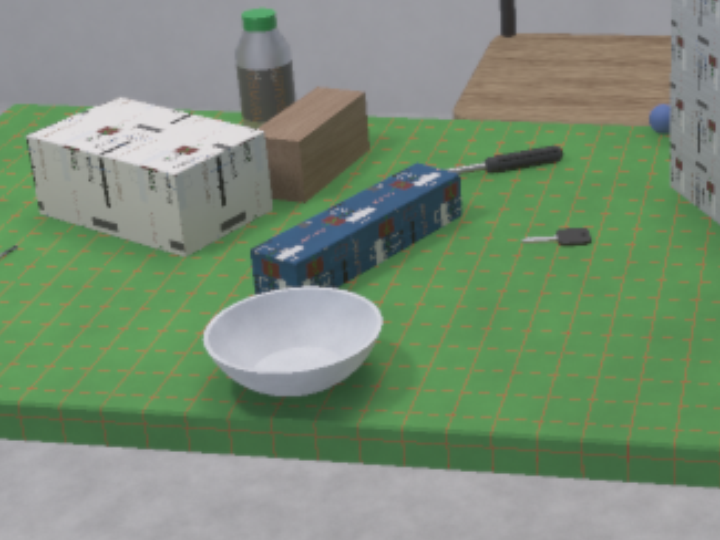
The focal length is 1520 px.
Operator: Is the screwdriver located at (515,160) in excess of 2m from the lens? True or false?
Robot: false
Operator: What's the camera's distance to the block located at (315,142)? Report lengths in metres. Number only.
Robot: 1.25
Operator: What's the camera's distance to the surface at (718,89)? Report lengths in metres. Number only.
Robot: 1.11
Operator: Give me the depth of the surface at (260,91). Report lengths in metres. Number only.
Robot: 1.37
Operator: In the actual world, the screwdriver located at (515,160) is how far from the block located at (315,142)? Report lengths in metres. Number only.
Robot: 0.17
